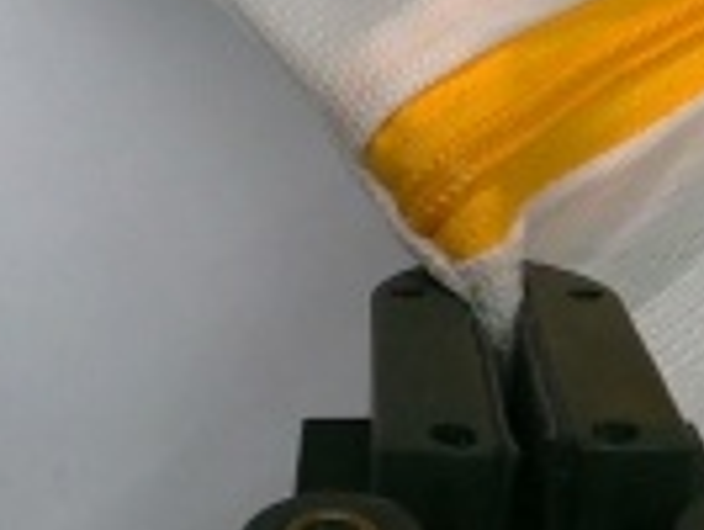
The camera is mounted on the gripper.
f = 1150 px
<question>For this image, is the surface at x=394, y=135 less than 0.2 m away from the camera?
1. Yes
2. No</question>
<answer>1</answer>
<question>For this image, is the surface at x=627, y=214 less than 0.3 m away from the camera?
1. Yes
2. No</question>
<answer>1</answer>
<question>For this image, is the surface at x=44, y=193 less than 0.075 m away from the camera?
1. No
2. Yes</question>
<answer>1</answer>
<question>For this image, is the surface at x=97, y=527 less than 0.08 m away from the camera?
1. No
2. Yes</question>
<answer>1</answer>
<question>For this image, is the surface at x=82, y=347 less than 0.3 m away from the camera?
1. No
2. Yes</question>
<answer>2</answer>
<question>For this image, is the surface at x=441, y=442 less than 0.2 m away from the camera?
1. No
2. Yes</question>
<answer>2</answer>
